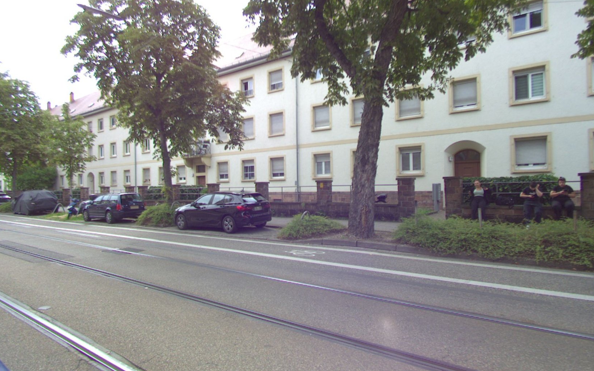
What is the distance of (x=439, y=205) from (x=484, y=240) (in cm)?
1080

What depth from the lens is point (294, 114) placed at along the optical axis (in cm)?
2394

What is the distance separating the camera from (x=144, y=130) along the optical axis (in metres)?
18.3

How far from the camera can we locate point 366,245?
9110 mm

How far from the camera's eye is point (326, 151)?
74.0 ft

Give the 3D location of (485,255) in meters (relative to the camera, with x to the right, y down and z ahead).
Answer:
(3.82, 1.39, 7.62)

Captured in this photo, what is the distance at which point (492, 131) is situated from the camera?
17407 millimetres

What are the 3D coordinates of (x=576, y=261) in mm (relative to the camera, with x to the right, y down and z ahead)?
(5083, 1349, 6896)

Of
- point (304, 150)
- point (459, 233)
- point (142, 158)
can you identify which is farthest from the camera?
point (142, 158)

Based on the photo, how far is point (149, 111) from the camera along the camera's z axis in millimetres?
15896

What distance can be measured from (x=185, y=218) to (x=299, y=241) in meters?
5.28

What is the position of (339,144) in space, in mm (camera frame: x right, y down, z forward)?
(2535, -2391, 21998)

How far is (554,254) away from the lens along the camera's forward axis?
7129mm

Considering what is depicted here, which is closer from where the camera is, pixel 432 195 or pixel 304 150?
pixel 432 195

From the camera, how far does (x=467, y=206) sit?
12419 mm

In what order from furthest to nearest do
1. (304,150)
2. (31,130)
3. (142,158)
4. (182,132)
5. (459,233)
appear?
(142,158), (31,130), (304,150), (182,132), (459,233)

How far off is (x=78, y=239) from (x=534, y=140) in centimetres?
1881

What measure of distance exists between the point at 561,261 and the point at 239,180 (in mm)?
21977

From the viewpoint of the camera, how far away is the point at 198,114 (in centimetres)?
1504

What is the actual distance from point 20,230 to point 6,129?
1815 cm

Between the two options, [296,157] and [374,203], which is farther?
[296,157]

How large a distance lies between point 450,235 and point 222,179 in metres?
22.0

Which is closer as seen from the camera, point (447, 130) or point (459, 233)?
point (459, 233)
